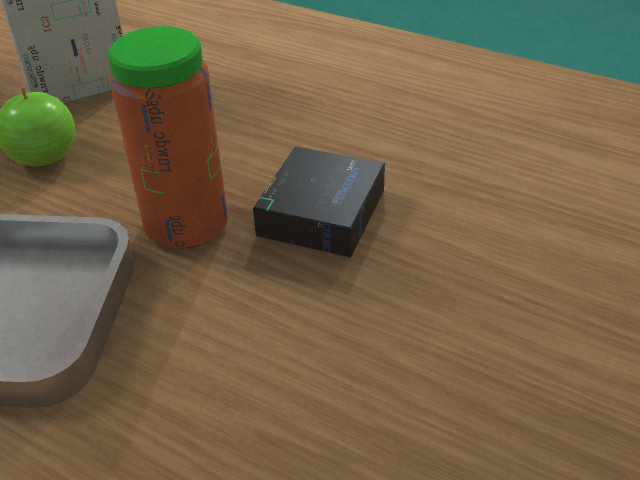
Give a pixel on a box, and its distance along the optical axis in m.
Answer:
(320, 201), 0.554 m

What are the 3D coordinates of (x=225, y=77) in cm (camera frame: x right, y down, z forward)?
(-9.1, -15.6, 74.9)

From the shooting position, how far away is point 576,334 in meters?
0.490

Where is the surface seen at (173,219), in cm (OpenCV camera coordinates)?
(-10.1, -1.4, 53.7)

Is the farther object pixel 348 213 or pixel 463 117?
pixel 463 117

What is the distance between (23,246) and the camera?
0.564m

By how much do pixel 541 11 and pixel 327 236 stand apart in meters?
2.330

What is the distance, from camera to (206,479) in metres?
0.419

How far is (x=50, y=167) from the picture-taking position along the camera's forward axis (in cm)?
64.3

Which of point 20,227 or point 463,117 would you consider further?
point 463,117

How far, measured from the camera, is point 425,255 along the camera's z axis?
21.64 inches

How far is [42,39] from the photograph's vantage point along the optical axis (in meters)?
0.677

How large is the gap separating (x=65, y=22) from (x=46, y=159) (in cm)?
13.5

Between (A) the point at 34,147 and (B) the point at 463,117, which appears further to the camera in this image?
(B) the point at 463,117

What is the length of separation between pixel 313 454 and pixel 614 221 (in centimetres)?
29.3

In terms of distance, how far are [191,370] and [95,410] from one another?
60 millimetres

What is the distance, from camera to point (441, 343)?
488mm

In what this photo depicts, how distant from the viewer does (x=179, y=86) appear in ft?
1.571
